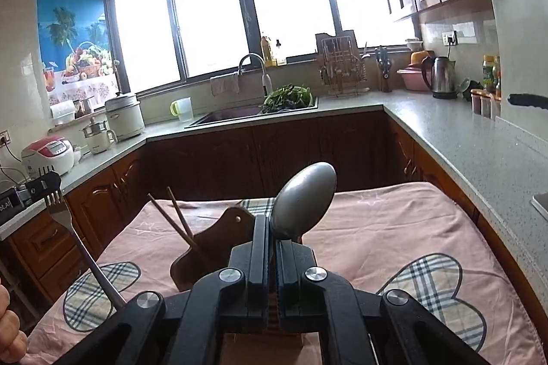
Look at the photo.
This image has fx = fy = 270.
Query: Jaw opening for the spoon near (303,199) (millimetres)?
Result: I'd say 21 millimetres.
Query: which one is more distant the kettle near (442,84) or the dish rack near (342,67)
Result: The more distant is the dish rack.
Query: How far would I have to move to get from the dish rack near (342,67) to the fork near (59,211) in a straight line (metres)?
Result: About 1.653 metres apart.
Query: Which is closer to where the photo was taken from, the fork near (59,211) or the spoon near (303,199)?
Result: the spoon
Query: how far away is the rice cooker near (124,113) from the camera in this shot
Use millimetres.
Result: I'd estimate 1619 millimetres.
